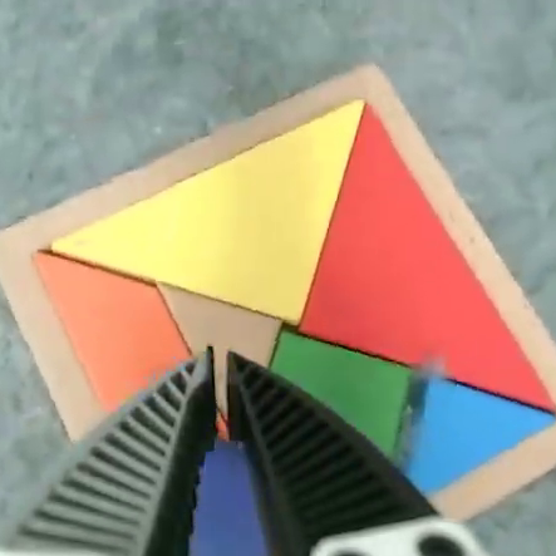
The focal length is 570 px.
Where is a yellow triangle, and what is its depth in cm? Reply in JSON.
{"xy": [232, 235], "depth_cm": 15.2}
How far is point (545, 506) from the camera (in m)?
0.15
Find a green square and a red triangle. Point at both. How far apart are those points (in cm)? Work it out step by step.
Green square: pixel (367, 388), depth ≈ 14.2 cm
Red triangle: pixel (397, 295), depth ≈ 14.9 cm
Difference in the image plane ≈ 2.5 cm
Depth difference = 14.9 - 14.2 = 0.7 cm
Distance = √(difference in the image plane² + depth difference²) = √(2.5² + 0.7²) = 2.6 cm
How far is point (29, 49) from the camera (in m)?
0.17
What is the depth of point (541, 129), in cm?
17.3
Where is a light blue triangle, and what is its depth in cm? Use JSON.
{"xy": [467, 426], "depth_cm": 14.1}
